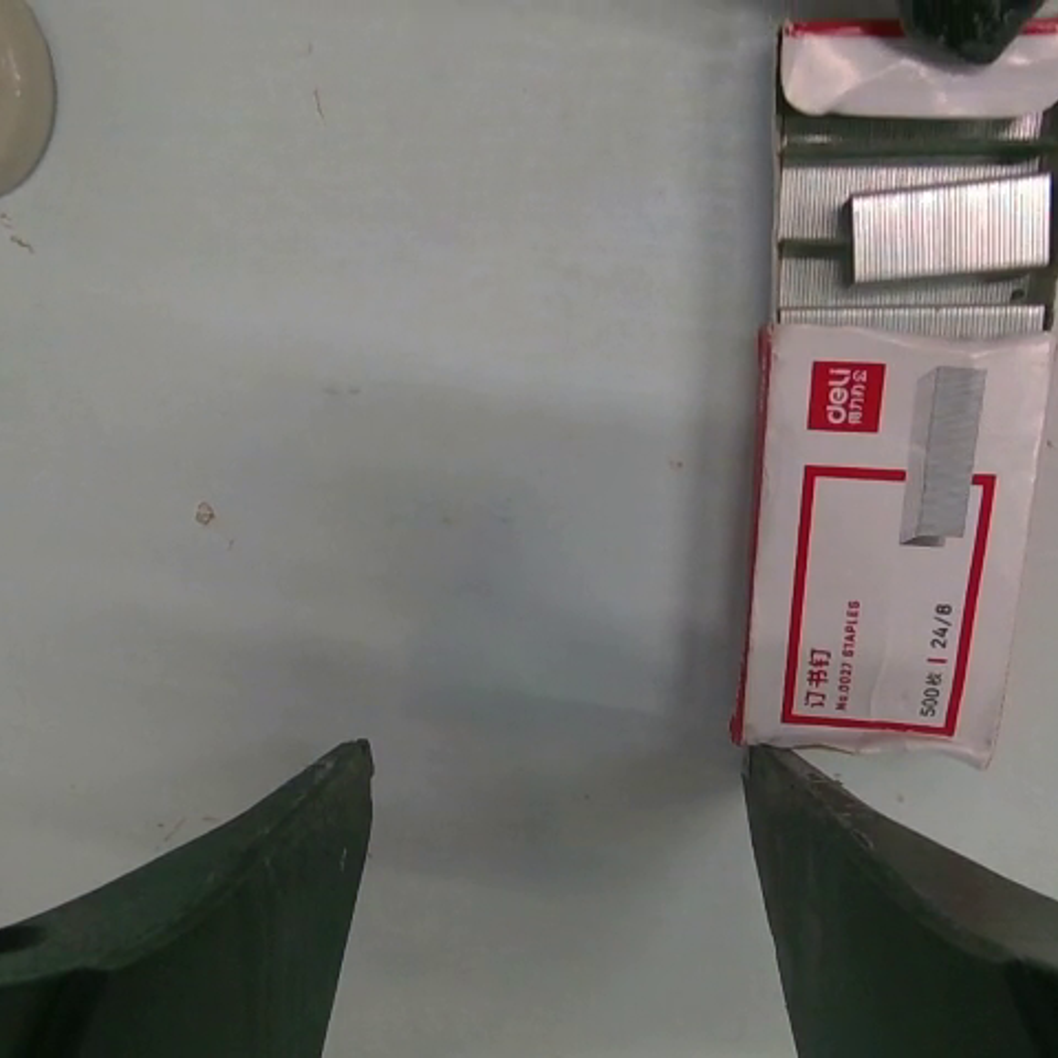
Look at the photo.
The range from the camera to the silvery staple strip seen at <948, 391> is 0.12 metres.
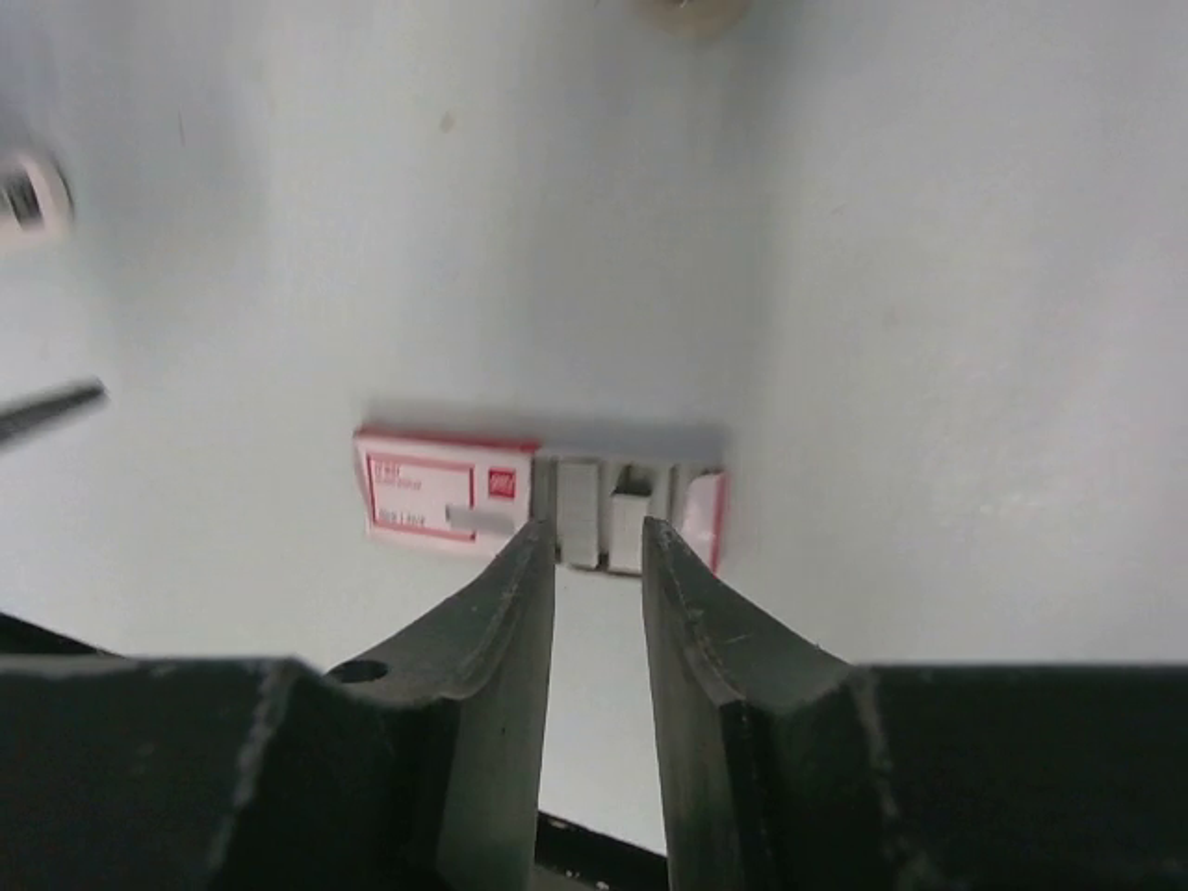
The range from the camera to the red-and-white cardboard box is 0.25 metres.
